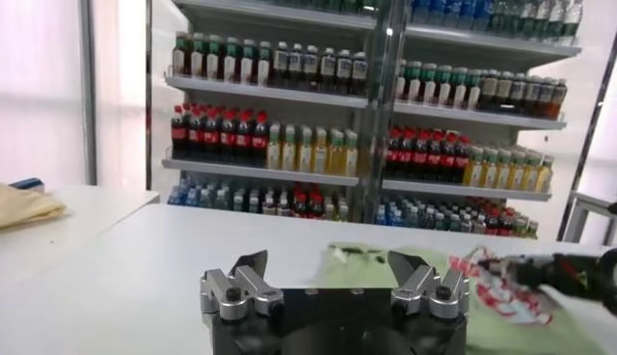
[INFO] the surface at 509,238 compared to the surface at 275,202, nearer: The surface at 509,238.
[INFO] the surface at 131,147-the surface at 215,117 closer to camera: The surface at 215,117.
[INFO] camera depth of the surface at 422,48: 1.6 metres.
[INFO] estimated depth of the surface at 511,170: 1.6 metres.
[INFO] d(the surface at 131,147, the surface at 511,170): 2.3 metres.
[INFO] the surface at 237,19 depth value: 1.5 metres.
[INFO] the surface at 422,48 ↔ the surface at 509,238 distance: 1.3 metres.
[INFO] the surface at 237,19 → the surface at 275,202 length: 0.9 metres.
